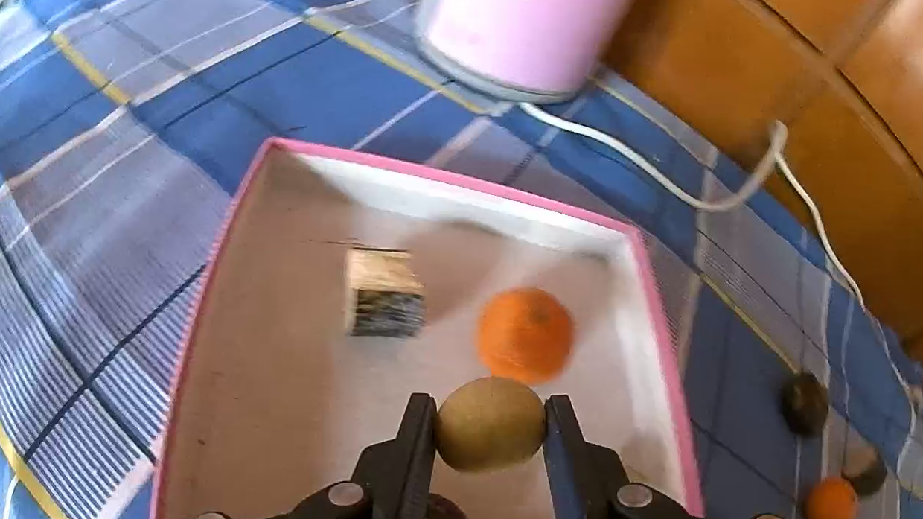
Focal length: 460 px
<question>Which direction, right or left, would you tug the pink-rimmed box near (656, 322) to get it farther from the middle of the image?</question>
<answer>Right</answer>
<question>Quick one: tapping the dark fruit near (804, 403) to move it nearer the kiwi. left or right side, as seen in the image?</question>
<answer>Right</answer>
<question>At a constant speed, which of the small printed cube near (385, 302) or the dark fruit near (804, 403) would the camera reach later if heading straight for it?</question>
<answer>The dark fruit</answer>
<question>If the dark fruit near (804, 403) were moved to exactly where the kiwi is, would it look smaller in the photo?</question>
<answer>No</answer>
<question>To tow the small printed cube near (385, 302) farther from the dark fruit near (804, 403), which way should the robot drag it, left or right?</question>
<answer>Left</answer>
<question>After a horizontal flip (left swapped with right), which half of the image would the part of the pink-rimmed box near (656, 322) be in, left or right?</question>
<answer>Left</answer>
